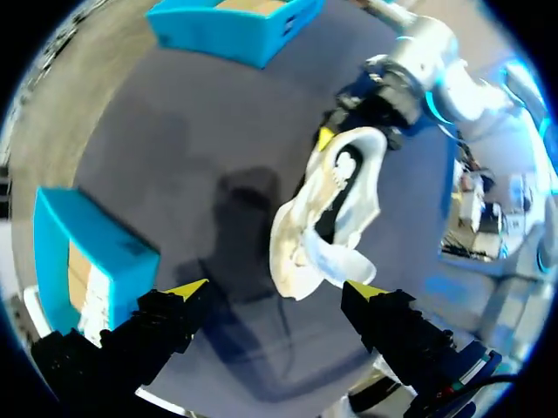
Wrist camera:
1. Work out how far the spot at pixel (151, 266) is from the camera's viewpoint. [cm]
Depth: 25.6 cm.
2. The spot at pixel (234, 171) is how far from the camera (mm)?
297 mm, roughly.
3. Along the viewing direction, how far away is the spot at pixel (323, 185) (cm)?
Its depth is about 22.6 cm.
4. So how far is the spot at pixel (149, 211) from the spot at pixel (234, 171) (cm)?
17.4 cm
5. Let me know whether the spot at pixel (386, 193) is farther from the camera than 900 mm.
no
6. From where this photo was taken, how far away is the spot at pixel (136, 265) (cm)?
Maybe 20.8 cm.
